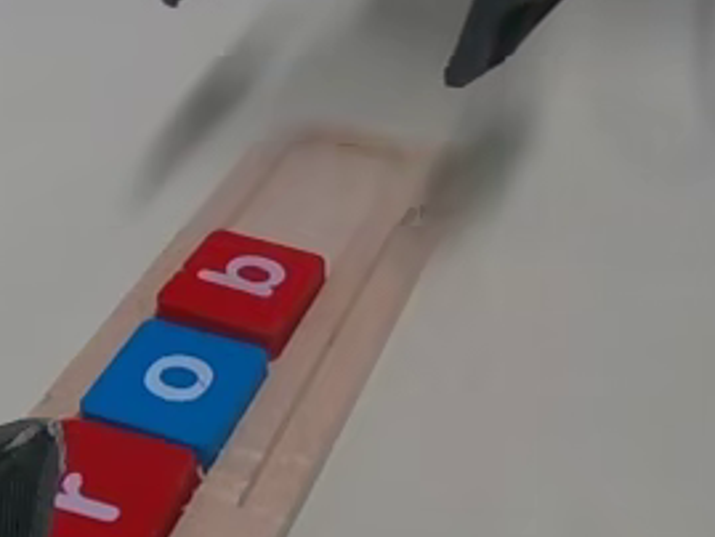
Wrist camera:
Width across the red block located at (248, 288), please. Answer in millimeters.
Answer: 31 mm
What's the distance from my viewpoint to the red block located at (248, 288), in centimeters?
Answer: 24 cm
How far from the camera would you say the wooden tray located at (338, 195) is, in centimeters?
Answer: 28 cm
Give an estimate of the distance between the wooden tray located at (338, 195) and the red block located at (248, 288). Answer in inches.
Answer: 2 in
